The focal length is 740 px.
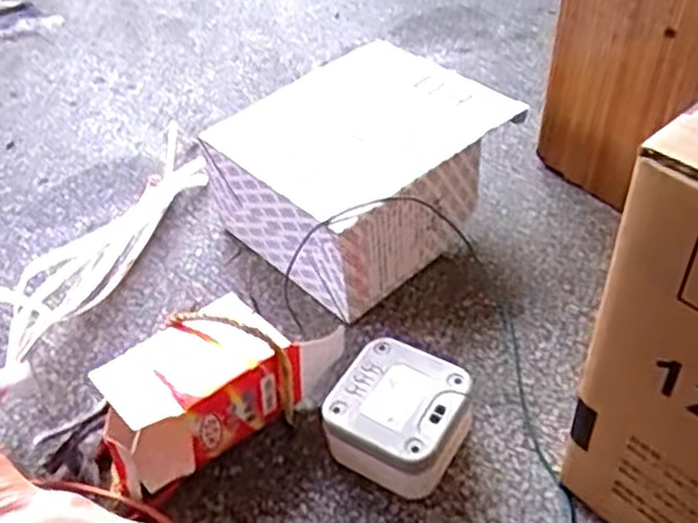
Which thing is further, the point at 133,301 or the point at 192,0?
the point at 192,0

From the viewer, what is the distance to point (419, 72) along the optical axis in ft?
1.873

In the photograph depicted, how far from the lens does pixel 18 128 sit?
28.06 inches

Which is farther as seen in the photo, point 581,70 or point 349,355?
point 581,70

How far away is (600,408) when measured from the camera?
0.355m

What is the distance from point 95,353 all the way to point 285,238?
6.14 inches

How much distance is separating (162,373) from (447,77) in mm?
314

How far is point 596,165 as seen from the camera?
595mm

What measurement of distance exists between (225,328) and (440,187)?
182 millimetres

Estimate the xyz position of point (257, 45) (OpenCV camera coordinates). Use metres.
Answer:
(-0.097, -0.230, 0.787)

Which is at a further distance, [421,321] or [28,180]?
[28,180]

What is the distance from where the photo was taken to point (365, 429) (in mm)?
410

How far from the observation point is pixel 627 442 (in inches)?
13.79

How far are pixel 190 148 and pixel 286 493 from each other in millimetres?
353

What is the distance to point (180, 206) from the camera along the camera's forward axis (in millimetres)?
621

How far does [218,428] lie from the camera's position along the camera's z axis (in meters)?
0.429

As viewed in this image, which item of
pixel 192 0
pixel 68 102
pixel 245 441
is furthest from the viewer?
pixel 192 0

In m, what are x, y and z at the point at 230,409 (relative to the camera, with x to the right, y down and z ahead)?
(-0.068, 0.085, 0.426)

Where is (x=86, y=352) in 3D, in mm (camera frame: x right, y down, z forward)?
(-185, 64, 522)

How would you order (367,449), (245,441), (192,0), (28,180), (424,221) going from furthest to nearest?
(192,0) > (28,180) > (424,221) > (245,441) > (367,449)

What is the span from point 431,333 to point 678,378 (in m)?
0.226

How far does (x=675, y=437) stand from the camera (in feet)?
1.056
